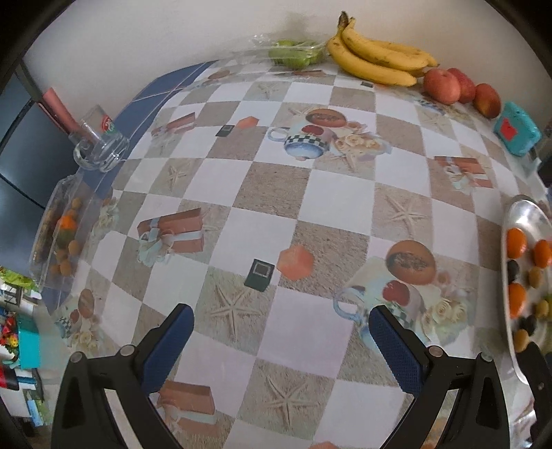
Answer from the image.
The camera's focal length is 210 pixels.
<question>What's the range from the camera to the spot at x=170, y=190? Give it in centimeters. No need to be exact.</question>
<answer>The camera is 23 centimeters from the spot at x=170, y=190.</answer>
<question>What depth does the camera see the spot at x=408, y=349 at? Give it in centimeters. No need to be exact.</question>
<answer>Around 7 centimeters.</answer>
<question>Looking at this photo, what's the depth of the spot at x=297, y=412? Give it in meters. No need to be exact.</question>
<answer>0.13 meters from the camera.</answer>
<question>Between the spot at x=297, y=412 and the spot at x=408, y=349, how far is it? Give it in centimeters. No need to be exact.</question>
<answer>It comes to 12 centimeters.</answer>
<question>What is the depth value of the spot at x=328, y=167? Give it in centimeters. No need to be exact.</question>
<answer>Roughly 21 centimeters from the viewpoint.</answer>
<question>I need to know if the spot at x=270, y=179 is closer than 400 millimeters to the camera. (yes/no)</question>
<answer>Yes.</answer>
